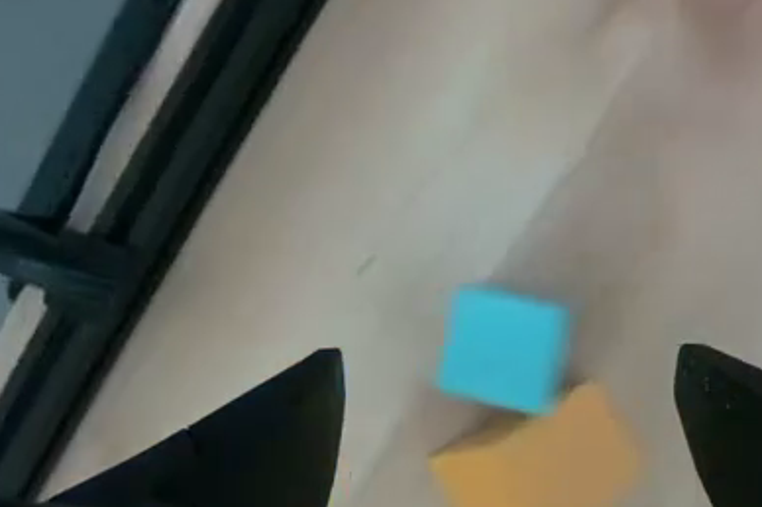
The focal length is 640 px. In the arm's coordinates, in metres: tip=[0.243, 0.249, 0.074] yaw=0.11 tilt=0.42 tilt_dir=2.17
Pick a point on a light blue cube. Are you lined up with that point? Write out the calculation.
Light blue cube: at (501, 348)
Going straight down, the gripper lands at: (536, 342)
Error right in the picture ~ -0.010 m
Error up in the picture ~ -0.002 m
Picture right, in the arm's axes = (cos(yaw), sin(yaw)) = (cos(0.11), sin(0.11)) = (0.994, 0.110)
Picture up, in the arm's axes = (-sin(yaw), cos(yaw)) = (-0.110, 0.994)
Move = error right * picture right + error up * picture up = -0.010 * (0.994, 0.110) + (-0.002) * (-0.110, 0.994) = (-0.010, -0.003) m
Target = tip + move = (0.243, 0.249) + (-0.010, -0.003) = (0.233, 0.246) m
Length of the move = sqrt((-0.010)**2 + (-0.003)**2) = 0.010 m
Lined up (within 0.02 m)? 0.010 < 0.02, so yes
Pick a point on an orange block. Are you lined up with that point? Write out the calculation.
Orange block: at (533, 468)
Going straight down, the gripper lands at: (536, 342)
Error right in the picture ~ -0.002 m
Error up in the picture ~ -0.035 m
Picture right, in the arm's axes = (cos(yaw), sin(yaw)) = (cos(0.11), sin(0.11)) = (0.994, 0.110)
Picture up, in the arm's axes = (-sin(yaw), cos(yaw)) = (-0.110, 0.994)
Move = error right * picture right + error up * picture up = -0.002 * (0.994, 0.110) + (-0.035) * (-0.110, 0.994) = (0.002, -0.035) m
Target = tip + move = (0.243, 0.249) + (0.002, -0.035) = (0.245, 0.214) m
Length of the move = sqrt(0.002**2 + (-0.035)**2) = 0.035 m
Lined up (within 0.02 m)? 0.035 >= 0.02, so no
